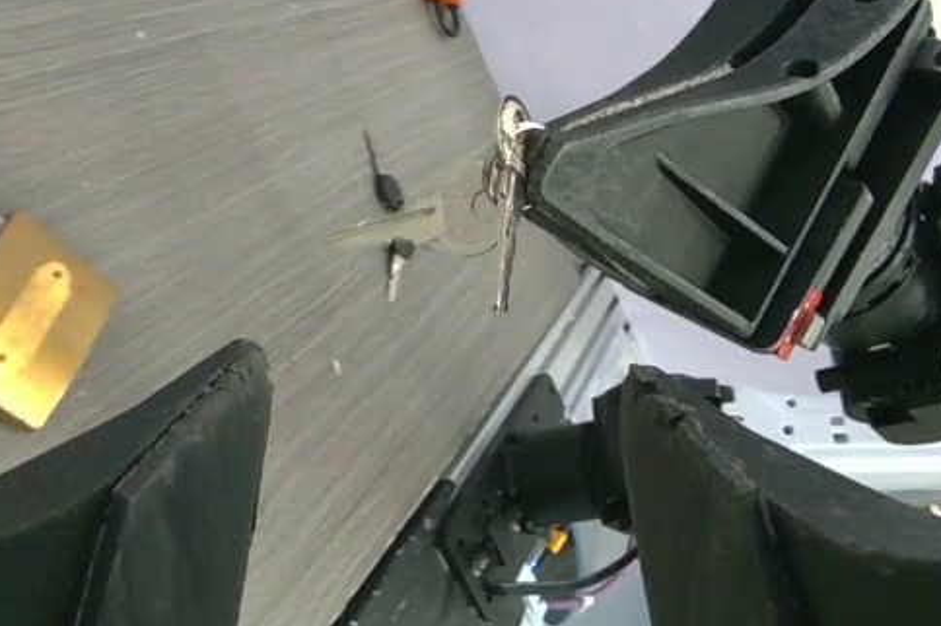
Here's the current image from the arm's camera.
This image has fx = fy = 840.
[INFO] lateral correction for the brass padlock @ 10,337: left
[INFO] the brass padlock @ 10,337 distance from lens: 292 mm
